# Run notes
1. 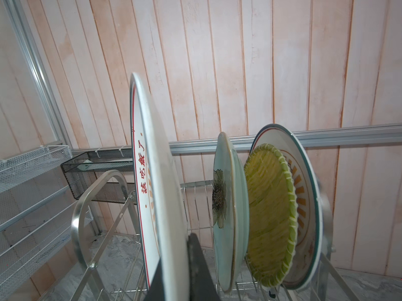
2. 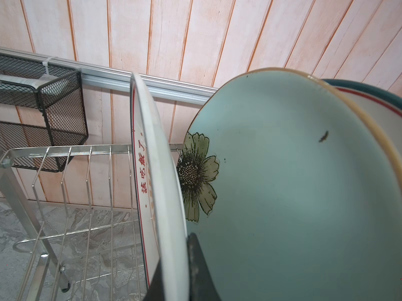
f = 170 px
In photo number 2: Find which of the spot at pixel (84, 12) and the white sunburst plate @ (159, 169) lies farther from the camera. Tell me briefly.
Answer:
It's the spot at pixel (84, 12).
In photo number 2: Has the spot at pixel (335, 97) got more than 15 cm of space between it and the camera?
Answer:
no
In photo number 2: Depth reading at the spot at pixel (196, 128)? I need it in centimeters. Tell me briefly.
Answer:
It's about 20.1 cm away.
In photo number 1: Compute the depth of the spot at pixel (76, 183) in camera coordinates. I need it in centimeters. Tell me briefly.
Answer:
Somewhere near 55.9 cm.
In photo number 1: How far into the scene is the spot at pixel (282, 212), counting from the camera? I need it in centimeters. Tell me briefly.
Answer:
About 20.9 cm from the camera.
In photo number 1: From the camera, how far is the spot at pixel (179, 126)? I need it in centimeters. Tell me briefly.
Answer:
About 54.2 cm.
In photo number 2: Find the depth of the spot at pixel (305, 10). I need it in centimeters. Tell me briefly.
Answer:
I'd estimate 33.2 cm.
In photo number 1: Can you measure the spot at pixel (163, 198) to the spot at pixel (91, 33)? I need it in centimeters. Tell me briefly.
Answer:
Best guess: 66.9 cm.
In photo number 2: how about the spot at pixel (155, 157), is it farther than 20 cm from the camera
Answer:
no
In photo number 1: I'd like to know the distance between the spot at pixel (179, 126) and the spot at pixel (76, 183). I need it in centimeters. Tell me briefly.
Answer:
Around 42.0 cm.
